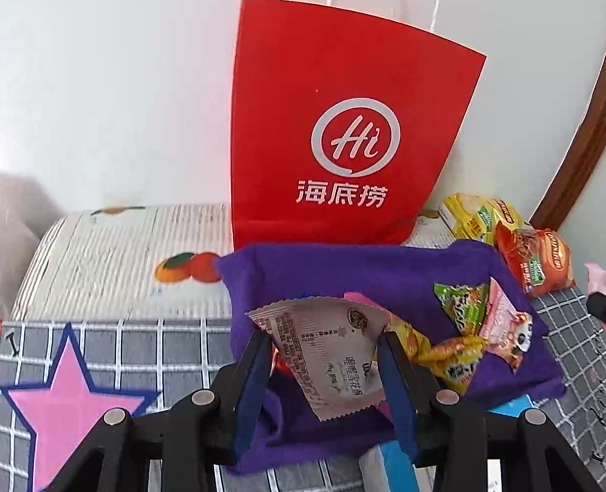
1. The point at x=464, y=23 or the point at x=324, y=39: which one is farther away from the camera?
the point at x=464, y=23
2. How far into the scene is the white packet at x=329, y=354, counting from the camera? Use cm.
roughly 10.7 cm
3. Could you estimate how far the red bag at x=344, y=125 is from the camera? Use cm.
roughly 25.3 cm
4. Where along the depth axis is the grid-checked bed at x=140, y=339, counting from the camera? Use cm.
roughly 24.6 cm
5. Quick one: depth of the purple cloth at x=379, y=274? Use cm.
roughly 33.7 cm
